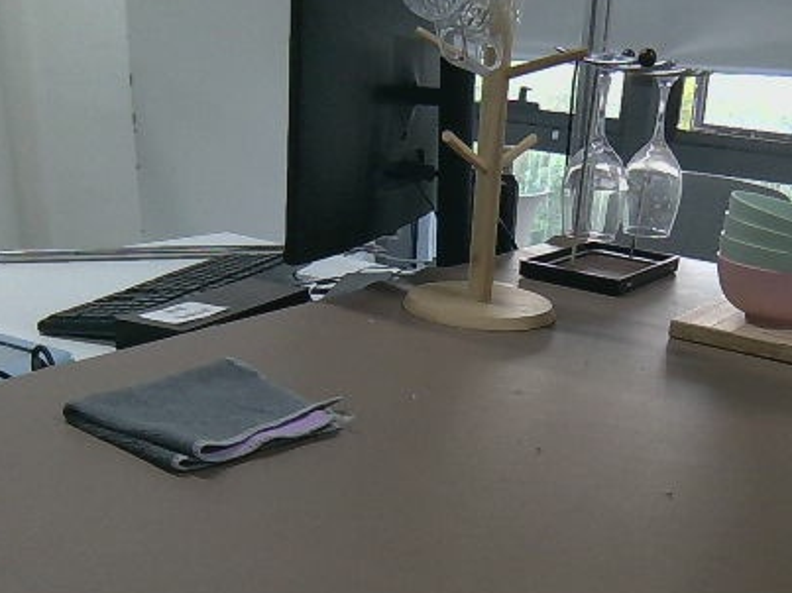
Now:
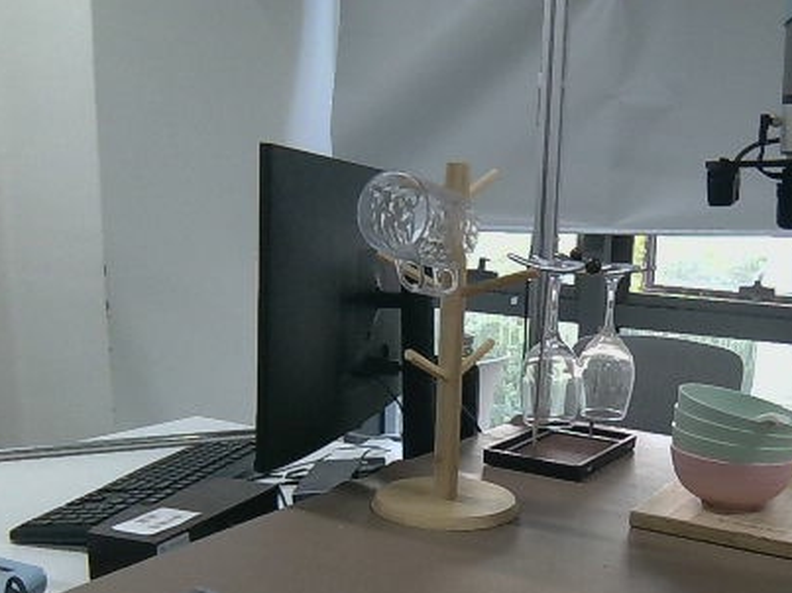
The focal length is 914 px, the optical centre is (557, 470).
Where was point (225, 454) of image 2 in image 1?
[254, 264]
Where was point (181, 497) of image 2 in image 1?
[210, 294]
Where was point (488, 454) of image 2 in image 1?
[524, 266]
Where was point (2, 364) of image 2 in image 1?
[30, 177]
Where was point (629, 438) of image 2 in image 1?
[671, 260]
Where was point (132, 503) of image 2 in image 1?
[161, 301]
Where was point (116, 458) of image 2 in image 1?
[145, 265]
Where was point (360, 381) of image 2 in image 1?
[394, 183]
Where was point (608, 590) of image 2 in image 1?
[644, 388]
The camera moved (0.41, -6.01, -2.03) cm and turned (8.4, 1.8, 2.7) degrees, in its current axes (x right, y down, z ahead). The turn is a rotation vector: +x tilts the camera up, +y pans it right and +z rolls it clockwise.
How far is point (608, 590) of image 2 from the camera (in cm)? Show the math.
Same point in image 1: (644, 388)
Lens distortion: small
With the camera's turn undone = (644, 388) rotated by (-8.4, -1.8, -2.7) degrees = (614, 519)
Shift in y = 519 - 590 = -71 px
Pixels from centre = 519 - 470 = 49 px
Depth = (focal length * move down - pixels from centre * move ahead) / shift = (914 * (-6.01) - 49 * (-2.03)) / (-71) = (-5493.14 - (-99.47)) / (-71) = -5393.67 / (-71) = 76.0 cm
